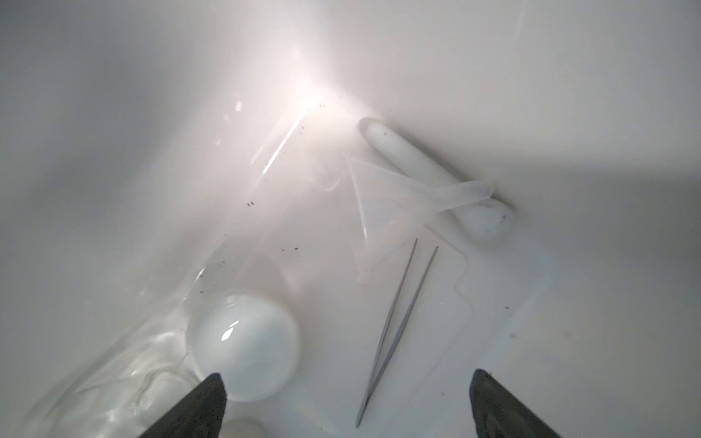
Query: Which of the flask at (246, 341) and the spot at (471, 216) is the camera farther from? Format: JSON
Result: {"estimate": "flask at (246, 341)"}
